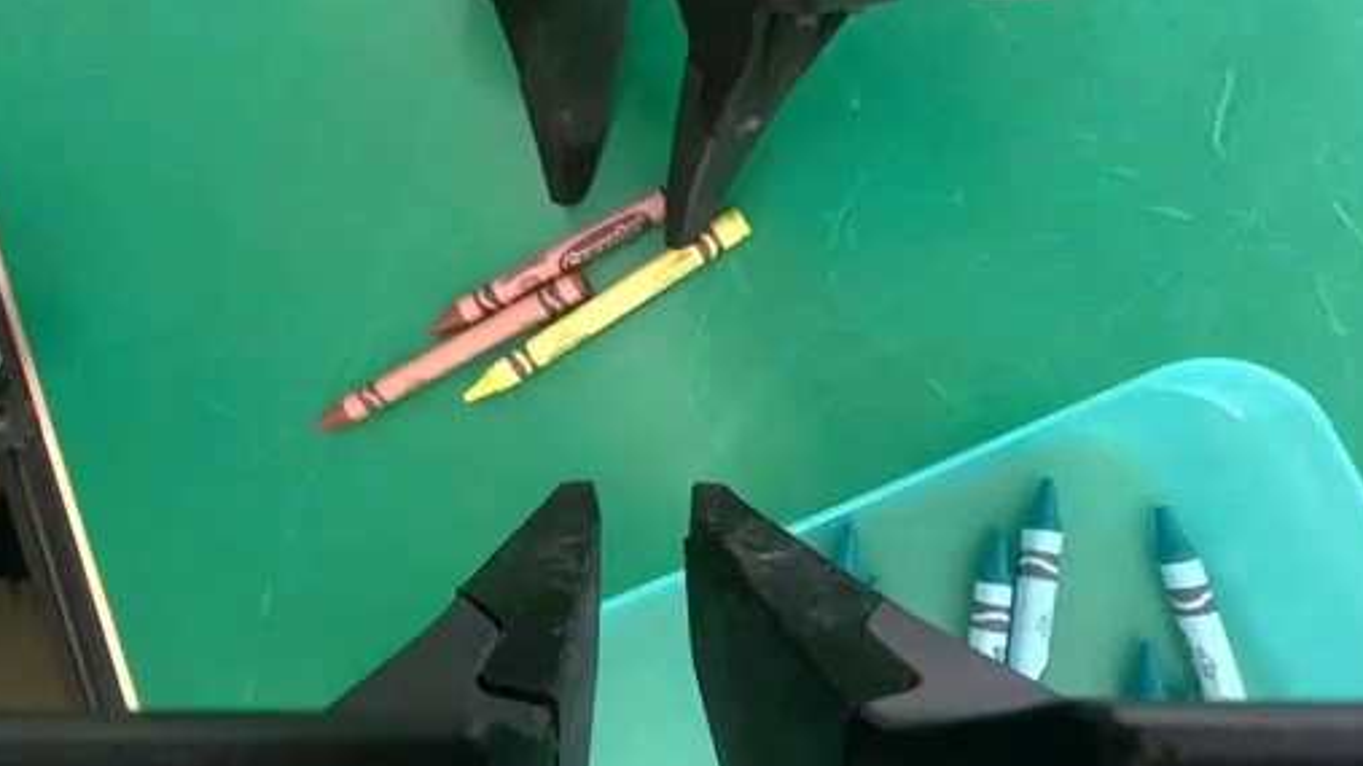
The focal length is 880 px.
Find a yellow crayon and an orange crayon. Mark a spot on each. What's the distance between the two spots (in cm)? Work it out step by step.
Yellow crayon: pixel (662, 272), depth: about 23.9 cm
Orange crayon: pixel (565, 294), depth: about 24.5 cm
Difference across the image: about 2.7 cm
Depth difference = 24.5 - 23.9 = 0.6 cm
Distance = sqrt(difference across the image^2 + depth difference^2) = sqrt(2.7^2 + 0.6^2) = 2.8 cm
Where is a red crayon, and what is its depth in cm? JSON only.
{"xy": [625, 224], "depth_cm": 24.3}
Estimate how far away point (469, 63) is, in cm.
26.6
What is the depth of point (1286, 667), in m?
0.196
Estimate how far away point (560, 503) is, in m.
0.098
